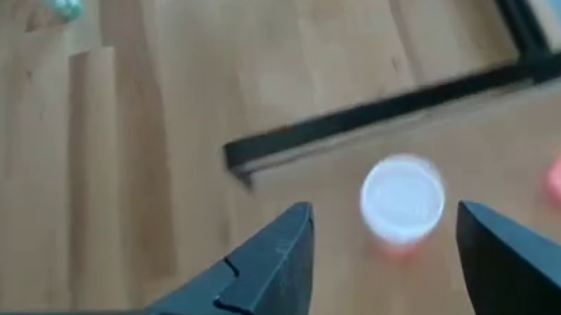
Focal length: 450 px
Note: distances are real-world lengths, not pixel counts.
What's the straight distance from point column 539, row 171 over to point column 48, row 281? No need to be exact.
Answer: 0.37 m.
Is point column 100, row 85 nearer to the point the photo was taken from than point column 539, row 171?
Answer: No.
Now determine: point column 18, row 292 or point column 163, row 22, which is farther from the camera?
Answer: Point column 163, row 22.
